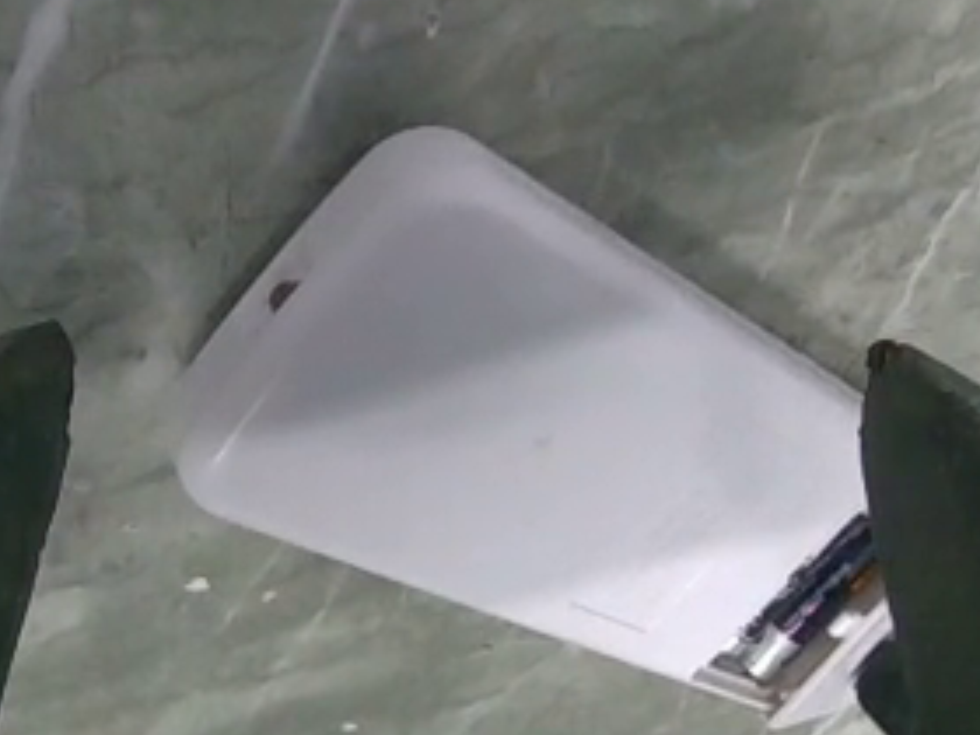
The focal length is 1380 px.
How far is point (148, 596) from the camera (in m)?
0.192
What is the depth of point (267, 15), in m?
0.154
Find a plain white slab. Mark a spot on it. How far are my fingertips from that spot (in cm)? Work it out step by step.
Where the fingertips would meet: at (462, 368), depth ≈ 14.9 cm
Plain white slab: at (488, 407), depth ≈ 16.9 cm
Forward = object depth − fingertip depth = 16.9 − 14.9 = 2.0 cm
Right of the fingertips ≈ 0.2 cm
Down from the fingertips ≈ 0.7 cm
Straight-line distance = √(forward² + right² + down²) = √(2.0² + 0.2² + 0.7²) = 2.1 cm
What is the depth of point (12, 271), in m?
0.159
